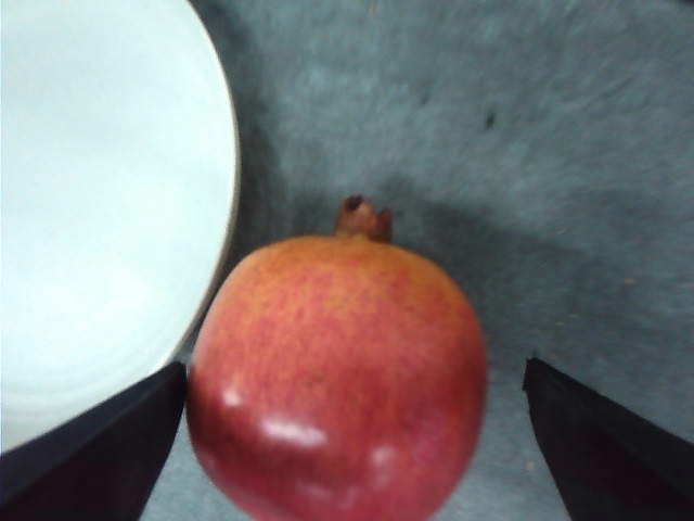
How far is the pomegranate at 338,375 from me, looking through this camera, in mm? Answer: 95
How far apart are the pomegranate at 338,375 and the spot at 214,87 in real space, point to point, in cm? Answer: 11.8
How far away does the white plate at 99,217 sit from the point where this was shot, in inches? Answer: 7.8
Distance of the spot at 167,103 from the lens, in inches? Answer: 7.6
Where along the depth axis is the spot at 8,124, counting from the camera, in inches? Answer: 8.4
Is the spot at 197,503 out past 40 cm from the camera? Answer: No
